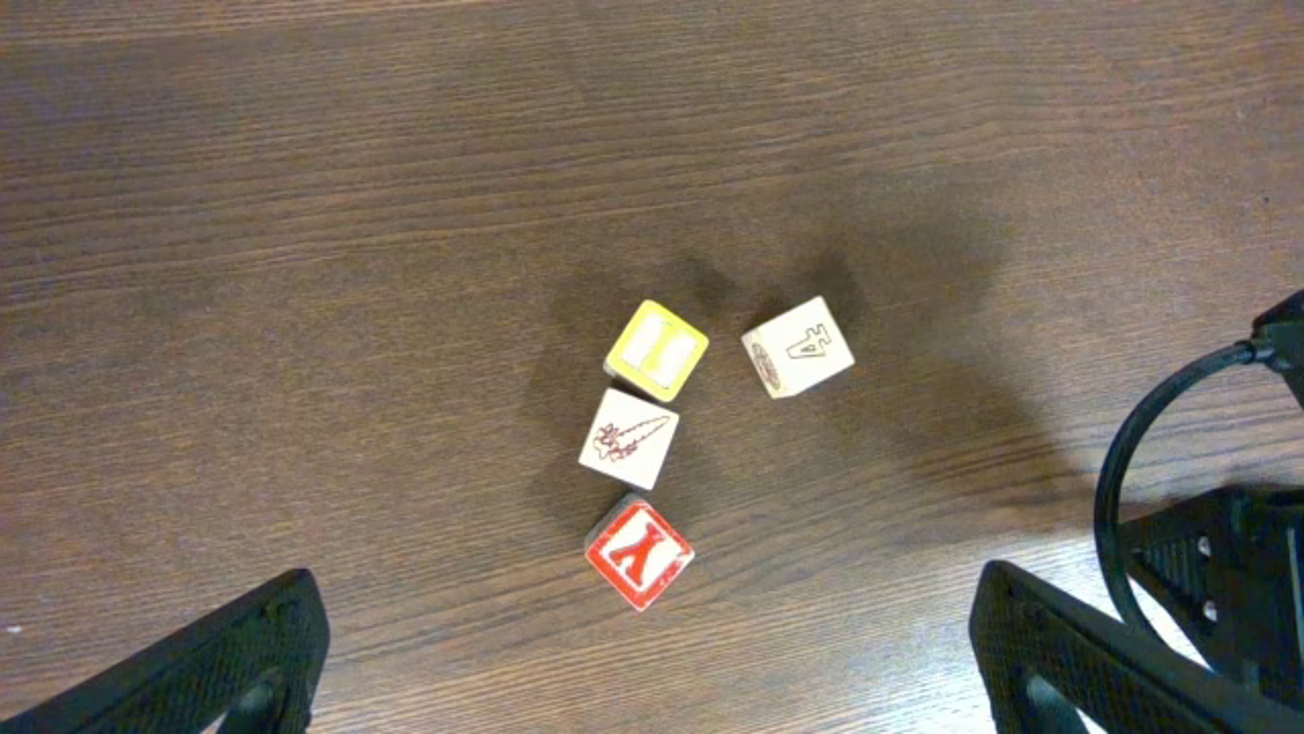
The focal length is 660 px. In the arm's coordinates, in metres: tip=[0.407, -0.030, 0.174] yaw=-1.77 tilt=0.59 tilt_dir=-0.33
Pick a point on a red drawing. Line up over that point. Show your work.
Red drawing: pixel (614, 449)
Going straight down, the gripper lands at: (613, 508)
Offset right in the image ≈ 0.000 m
Offset up in the image ≈ 0.022 m
Image right, in the arm's axes = (cos(yaw), sin(yaw)) = (cos(-1.77), sin(-1.77)) = (-0.198, -0.980)
Image up, in the arm's axes = (-sin(yaw), cos(yaw)) = (0.980, -0.198)
Move = offset right · image right + offset up · image up = 0.000 · (-0.198, -0.980) + 0.022 · (0.980, -0.198) = (0.022, -0.004) m
New position = tip + move = (0.407, -0.030) + (0.022, -0.004) = (0.429, -0.034) m
Distance to move = √(0.022² + (-0.004)²) = 0.022 m
Already lined up (within 0.02 m)? 0.022 ≥ 0.02, so no
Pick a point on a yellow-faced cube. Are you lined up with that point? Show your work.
Yellow-faced cube: pixel (659, 347)
Going straight down, the gripper lands at: (613, 508)
Offset right in the image ≈ 0.016 m
Offset up in the image ≈ 0.061 m
Image right, in the arm's axes = (cos(yaw), sin(yaw)) = (cos(-1.77), sin(-1.77)) = (-0.198, -0.980)
Image up, in the arm's axes = (-sin(yaw), cos(yaw)) = (0.980, -0.198)
Move = offset right · image right + offset up · image up = 0.016 · (-0.198, -0.980) + 0.061 · (0.980, -0.198) = (0.057, -0.028) m
New position = tip + move = (0.407, -0.030) + (0.057, -0.028) = (0.464, -0.058) m
Distance to move = √(0.057² + (-0.028)²) = 0.064 m
Lined up (within 0.02 m)? 0.064 ≥ 0.02, so no
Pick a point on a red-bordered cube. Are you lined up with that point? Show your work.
Red-bordered cube: pixel (640, 553)
Going straight down, the gripper lands at: (613, 508)
Offset right in the image ≈ 0.010 m
Offset up in the image ≈ -0.016 m
Image right, in the arm's axes = (cos(yaw), sin(yaw)) = (cos(-1.77), sin(-1.77)) = (-0.198, -0.980)
Image up, in the arm's axes = (-sin(yaw), cos(yaw)) = (0.980, -0.198)
Move = offset right · image right + offset up · image up = 0.010 · (-0.198, -0.980) + (-0.016) · (0.980, -0.198) = (-0.018, -0.007) m
New position = tip + move = (0.407, -0.030) + (-0.018, -0.007) = (0.389, -0.037) m
Distance to move = √((-0.018)² + (-0.007)²) = 0.019 m
Lined up (within 0.02 m)? 0.019 < 0.02, so yes
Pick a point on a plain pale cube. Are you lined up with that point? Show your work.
Plain pale cube: pixel (799, 349)
Going straight down, the gripper lands at: (613, 508)
Offset right in the image ≈ 0.071 m
Offset up in the image ≈ 0.062 m
Image right, in the arm's axes = (cos(yaw), sin(yaw)) = (cos(-1.77), sin(-1.77)) = (-0.198, -0.980)
Image up, in the arm's axes = (-sin(yaw), cos(yaw)) = (0.980, -0.198)
Move = offset right · image right + offset up · image up = 0.071 · (-0.198, -0.980) + 0.062 · (0.980, -0.198) = (0.047, -0.082) m
New position = tip + move = (0.407, -0.030) + (0.047, -0.082) = (0.454, -0.112) m
Distance to move = √(0.047² + (-0.082)²) = 0.095 m
Lined up (within 0.02 m)? 0.095 ≥ 0.02, so no
